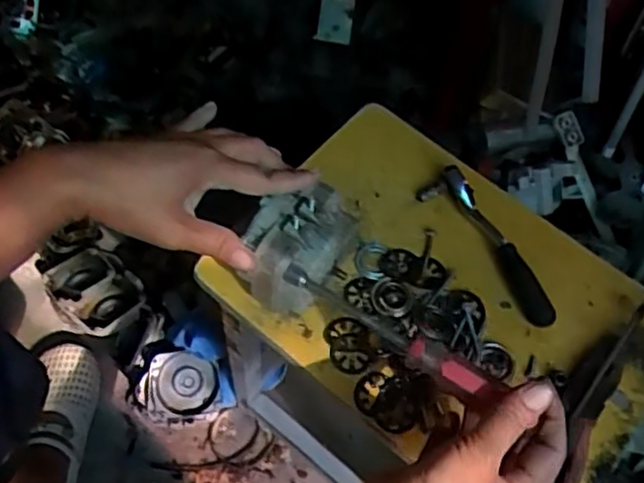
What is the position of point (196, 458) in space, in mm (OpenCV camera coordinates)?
(-163, 282, 868)

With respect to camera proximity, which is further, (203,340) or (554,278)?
(203,340)

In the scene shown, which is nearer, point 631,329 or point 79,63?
point 631,329

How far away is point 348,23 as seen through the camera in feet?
3.764

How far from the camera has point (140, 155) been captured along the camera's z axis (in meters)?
0.409

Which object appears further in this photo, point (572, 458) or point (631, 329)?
point (631, 329)

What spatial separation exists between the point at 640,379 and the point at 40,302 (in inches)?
31.10

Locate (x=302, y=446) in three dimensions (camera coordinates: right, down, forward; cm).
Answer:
(-2.4, 24.9, 81.0)

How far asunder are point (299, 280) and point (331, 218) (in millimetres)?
52

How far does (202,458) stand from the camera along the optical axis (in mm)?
867

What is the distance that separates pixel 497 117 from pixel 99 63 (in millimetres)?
644

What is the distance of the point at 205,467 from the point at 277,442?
0.318 ft

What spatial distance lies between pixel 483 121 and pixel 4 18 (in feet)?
2.428

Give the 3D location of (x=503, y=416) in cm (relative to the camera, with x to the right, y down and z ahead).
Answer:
(9.9, 9.5, 36.3)

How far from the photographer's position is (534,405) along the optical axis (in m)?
0.368

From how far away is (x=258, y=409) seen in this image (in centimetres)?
82.0

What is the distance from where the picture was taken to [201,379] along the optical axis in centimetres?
82.3

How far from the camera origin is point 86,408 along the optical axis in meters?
0.829

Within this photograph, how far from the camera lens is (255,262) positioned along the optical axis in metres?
0.442

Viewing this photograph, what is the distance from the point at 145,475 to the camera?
0.848 m

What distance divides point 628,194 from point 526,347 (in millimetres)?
609

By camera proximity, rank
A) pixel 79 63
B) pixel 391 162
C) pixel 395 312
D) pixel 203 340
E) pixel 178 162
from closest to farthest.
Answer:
pixel 178 162 → pixel 395 312 → pixel 391 162 → pixel 203 340 → pixel 79 63

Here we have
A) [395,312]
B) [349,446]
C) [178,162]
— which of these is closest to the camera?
[178,162]
